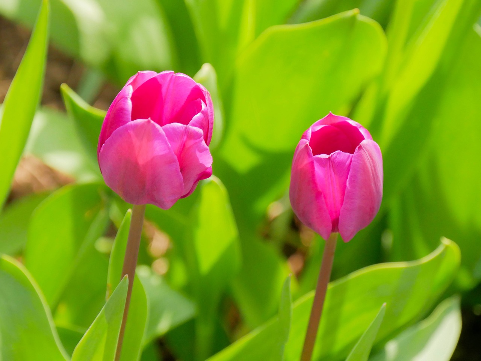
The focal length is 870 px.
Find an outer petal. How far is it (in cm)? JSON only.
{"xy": [362, 190], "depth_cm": 35.1}
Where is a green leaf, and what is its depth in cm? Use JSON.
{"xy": [285, 106], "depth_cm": 50.2}
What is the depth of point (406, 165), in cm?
51.1
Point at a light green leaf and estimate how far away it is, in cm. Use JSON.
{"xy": [64, 236], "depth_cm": 50.4}
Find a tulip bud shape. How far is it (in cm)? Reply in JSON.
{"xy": [156, 138], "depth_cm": 32.6}
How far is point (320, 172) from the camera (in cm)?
35.2
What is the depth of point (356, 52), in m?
0.490
